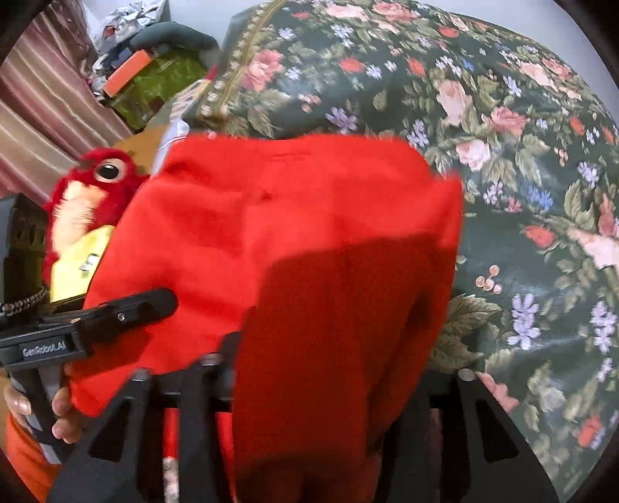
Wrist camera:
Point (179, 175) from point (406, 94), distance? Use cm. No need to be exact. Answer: 21 centimeters or so.
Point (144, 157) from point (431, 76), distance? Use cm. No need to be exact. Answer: 56 centimeters or so.
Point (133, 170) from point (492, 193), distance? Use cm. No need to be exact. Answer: 50 centimeters or so.
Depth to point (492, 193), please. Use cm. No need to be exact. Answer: Depth: 13 centimeters.
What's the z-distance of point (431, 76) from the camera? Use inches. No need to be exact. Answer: It's about 6 inches away.
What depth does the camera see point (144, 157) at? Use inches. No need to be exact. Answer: The depth is 17 inches.
